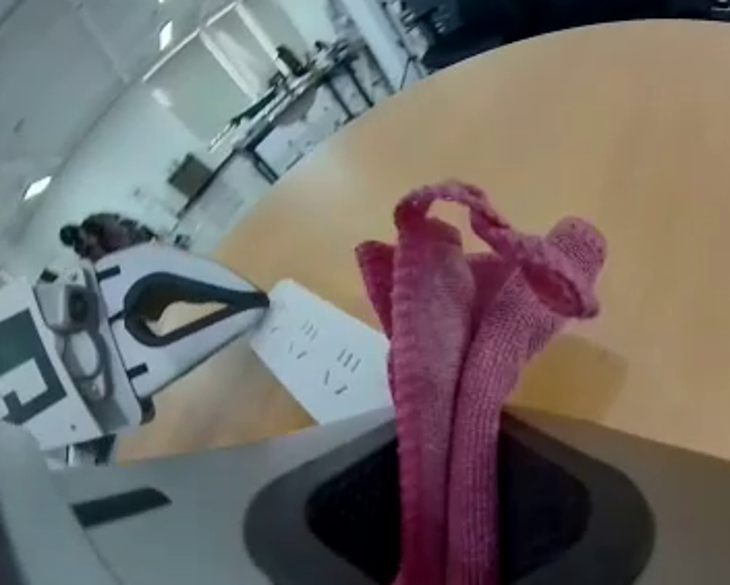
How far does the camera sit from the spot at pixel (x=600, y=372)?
Roughly 10.8 centimeters.
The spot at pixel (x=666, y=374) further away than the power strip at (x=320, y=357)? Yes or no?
No.
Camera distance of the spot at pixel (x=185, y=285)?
Roughly 20.5 centimeters.
